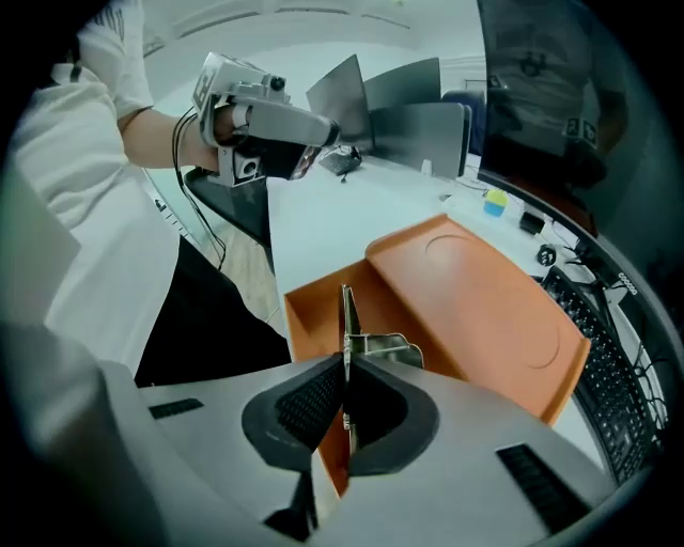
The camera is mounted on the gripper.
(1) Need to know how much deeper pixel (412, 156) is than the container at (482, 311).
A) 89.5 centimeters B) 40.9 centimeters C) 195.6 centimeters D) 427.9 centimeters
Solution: B
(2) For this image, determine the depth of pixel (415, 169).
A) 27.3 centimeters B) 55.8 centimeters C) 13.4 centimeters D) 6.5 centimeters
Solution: B
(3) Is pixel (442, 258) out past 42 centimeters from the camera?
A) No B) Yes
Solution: A
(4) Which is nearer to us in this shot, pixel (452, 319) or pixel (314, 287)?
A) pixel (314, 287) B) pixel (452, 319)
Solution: B
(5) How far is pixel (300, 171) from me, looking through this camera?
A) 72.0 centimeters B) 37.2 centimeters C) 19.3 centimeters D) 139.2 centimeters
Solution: C
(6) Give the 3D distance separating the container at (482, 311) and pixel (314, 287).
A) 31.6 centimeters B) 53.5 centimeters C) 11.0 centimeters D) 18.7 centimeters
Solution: D
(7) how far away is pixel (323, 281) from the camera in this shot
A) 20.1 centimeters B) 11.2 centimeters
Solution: A
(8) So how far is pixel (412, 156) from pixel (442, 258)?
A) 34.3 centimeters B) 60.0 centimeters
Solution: B
